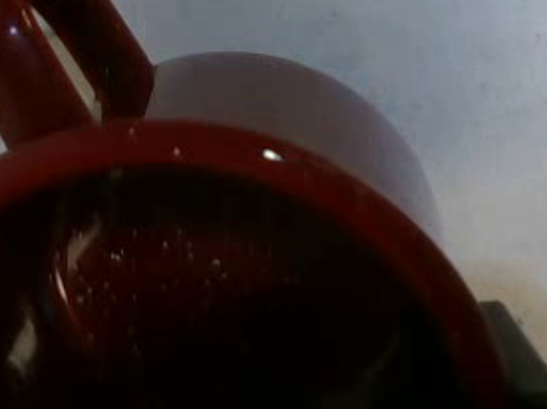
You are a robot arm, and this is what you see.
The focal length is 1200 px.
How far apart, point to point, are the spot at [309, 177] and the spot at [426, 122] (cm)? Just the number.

13.0

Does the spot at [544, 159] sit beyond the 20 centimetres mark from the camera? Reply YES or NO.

YES

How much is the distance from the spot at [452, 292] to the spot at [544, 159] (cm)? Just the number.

12.7

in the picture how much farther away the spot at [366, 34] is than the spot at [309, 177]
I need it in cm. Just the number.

12.5

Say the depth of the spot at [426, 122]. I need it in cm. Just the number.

27.0

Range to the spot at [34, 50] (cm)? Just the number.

16.1

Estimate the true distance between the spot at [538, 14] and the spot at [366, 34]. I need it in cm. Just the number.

3.7

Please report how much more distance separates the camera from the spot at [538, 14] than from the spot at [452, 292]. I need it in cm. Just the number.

11.7

